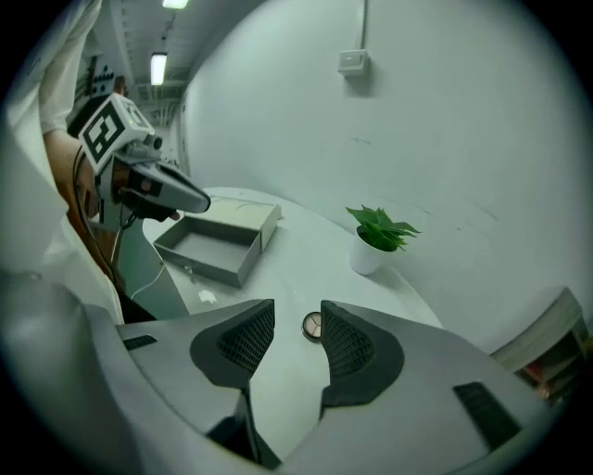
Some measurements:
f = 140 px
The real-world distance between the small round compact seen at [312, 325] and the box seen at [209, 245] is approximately 0.31 m.
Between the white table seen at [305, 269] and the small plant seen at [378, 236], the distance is 0.18 m.
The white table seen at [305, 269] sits 0.33 m from the camera.
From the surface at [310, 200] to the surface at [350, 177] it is 0.20 m.
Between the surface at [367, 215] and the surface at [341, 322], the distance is 0.31 m.
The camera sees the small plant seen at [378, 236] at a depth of 0.27 m.
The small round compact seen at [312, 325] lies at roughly 0.21 m from the camera.
